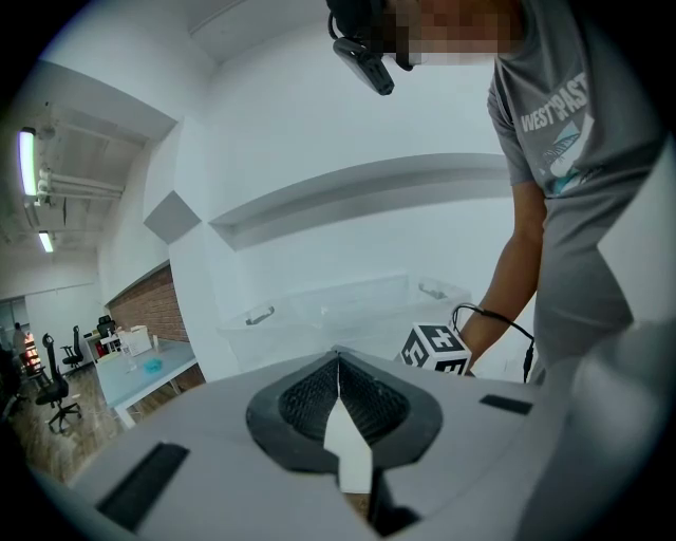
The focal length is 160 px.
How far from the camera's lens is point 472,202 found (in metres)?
0.533

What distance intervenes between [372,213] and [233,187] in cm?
62.1

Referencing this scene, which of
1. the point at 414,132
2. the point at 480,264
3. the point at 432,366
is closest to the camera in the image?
the point at 432,366

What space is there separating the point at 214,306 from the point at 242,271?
0.237m

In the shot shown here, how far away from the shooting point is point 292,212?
2.291 feet

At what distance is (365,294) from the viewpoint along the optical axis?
661 mm

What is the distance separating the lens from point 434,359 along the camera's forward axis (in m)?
0.151

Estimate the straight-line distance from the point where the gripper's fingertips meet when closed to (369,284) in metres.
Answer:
0.561

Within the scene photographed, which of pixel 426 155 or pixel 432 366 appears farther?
pixel 426 155

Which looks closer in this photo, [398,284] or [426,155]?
[426,155]

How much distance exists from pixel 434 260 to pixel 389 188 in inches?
13.92

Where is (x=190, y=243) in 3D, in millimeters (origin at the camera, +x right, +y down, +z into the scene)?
(-743, -134, 630)

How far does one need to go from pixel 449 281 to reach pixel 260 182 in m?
0.889

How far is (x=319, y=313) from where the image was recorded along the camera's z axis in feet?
2.338

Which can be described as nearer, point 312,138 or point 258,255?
point 312,138

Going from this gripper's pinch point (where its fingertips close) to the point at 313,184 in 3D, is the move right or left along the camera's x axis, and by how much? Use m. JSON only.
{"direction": "left", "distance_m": 0.103}

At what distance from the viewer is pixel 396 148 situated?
17.97 inches

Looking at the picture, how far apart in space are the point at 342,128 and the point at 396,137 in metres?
0.196

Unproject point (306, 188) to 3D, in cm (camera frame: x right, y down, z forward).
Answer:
(-12.4, -32.4, 58.7)

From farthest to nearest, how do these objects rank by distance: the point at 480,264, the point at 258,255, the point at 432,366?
the point at 258,255 → the point at 480,264 → the point at 432,366

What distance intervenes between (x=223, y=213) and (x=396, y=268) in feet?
2.635

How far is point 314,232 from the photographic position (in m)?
0.691

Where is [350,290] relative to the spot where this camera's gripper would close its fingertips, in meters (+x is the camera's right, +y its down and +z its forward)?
(0.044, 0.032, 0.566)

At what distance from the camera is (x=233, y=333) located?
0.371 metres

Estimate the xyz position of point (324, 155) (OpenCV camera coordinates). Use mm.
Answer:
(-48, -412, 502)

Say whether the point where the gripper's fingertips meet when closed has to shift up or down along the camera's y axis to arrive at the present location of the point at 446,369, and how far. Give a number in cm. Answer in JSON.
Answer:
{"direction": "down", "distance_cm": 6.3}

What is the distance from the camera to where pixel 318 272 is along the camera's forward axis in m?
0.710
